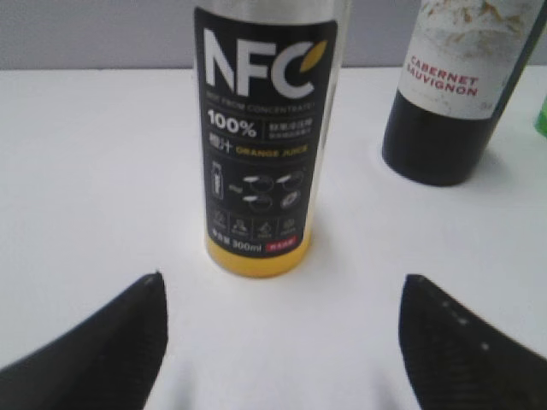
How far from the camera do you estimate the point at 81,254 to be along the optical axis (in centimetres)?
19.7

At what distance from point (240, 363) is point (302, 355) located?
2.4cm

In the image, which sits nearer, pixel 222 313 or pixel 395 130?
pixel 222 313

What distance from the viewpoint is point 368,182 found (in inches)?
10.11

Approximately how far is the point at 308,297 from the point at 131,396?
10.3 cm

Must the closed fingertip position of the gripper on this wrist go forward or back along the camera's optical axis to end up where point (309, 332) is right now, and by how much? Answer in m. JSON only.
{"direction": "forward", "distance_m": 0.054}

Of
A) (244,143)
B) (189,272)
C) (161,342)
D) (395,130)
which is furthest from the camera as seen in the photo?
(395,130)

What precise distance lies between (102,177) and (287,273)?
0.405 feet

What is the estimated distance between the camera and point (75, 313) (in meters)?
0.174

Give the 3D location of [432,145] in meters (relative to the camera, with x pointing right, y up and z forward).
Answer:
(0.089, 0.027, 0.240)

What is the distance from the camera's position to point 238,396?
153 millimetres

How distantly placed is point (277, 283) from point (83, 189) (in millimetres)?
122

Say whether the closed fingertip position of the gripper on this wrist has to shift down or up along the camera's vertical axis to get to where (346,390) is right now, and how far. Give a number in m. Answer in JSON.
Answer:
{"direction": "down", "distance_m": 0.041}

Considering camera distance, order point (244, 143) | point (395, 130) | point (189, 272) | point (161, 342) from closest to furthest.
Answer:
point (161, 342) < point (244, 143) < point (189, 272) < point (395, 130)

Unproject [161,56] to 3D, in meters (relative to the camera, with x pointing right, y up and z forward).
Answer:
(-0.099, 0.118, 0.366)

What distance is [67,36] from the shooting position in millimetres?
341

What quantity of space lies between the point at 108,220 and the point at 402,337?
0.158 metres

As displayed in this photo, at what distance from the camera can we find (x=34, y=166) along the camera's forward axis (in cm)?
24.4

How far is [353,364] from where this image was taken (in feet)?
0.541

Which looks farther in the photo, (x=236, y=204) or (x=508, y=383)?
(x=236, y=204)

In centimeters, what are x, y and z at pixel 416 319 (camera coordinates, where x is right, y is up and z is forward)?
(3.5, -3.2, 10.6)

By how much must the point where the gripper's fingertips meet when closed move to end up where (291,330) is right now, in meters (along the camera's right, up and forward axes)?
(0.004, -0.025, 0.054)

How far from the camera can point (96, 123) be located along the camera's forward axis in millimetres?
286

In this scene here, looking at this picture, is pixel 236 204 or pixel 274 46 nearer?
pixel 274 46

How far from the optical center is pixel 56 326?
168mm

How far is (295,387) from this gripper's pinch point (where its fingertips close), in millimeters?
54

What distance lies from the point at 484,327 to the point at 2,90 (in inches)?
13.60
